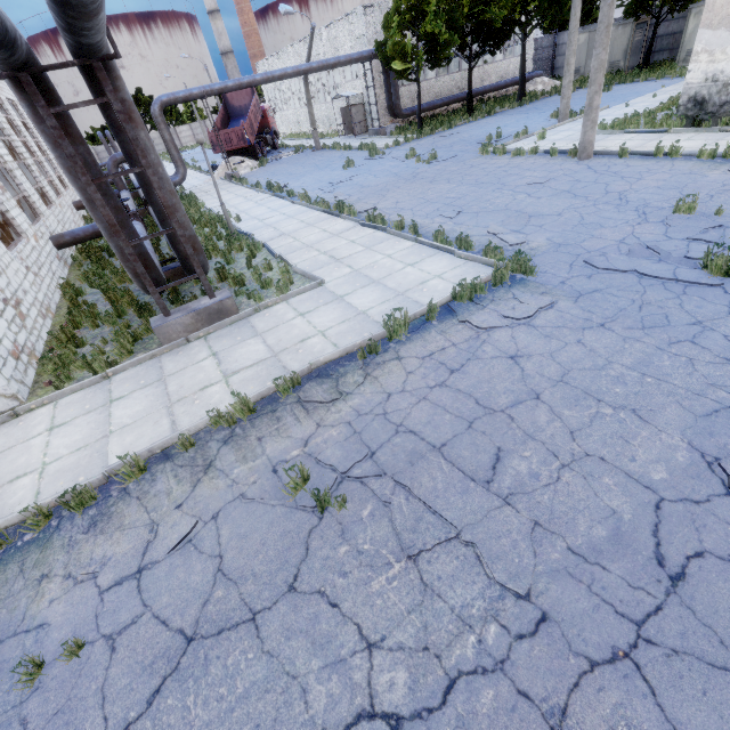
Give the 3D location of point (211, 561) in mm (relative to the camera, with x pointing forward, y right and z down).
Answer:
(3975, -1671, 2143)

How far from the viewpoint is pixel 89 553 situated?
4.28 metres

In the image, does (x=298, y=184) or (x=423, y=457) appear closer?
(x=423, y=457)

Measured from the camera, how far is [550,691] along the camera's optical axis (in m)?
2.68

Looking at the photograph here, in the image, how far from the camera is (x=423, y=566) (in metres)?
3.52

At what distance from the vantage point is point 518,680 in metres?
2.76

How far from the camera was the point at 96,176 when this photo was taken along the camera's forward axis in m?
6.57

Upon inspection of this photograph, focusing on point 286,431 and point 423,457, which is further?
point 286,431

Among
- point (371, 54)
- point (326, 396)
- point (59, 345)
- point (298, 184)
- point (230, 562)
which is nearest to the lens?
point (230, 562)

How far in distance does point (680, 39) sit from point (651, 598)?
145 feet

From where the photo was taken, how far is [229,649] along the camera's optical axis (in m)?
3.29

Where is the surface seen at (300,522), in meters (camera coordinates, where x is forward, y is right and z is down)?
(4.13, -0.73, 1.79)

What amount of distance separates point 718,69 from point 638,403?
52.0 ft

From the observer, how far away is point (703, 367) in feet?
15.6

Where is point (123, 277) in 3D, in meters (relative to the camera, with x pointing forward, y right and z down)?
(12.16, -8.03, -2.91)

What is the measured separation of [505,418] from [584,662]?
99.1 inches

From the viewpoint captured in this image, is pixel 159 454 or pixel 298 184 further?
pixel 298 184

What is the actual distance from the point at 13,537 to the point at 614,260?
1071 centimetres

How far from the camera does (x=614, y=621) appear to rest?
2.93 meters

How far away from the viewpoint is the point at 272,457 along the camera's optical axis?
497 centimetres

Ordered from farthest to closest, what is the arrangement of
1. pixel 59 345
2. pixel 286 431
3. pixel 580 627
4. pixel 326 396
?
pixel 59 345 > pixel 326 396 > pixel 286 431 > pixel 580 627

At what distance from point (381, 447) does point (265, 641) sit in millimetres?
2318

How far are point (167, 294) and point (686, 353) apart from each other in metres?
10.9
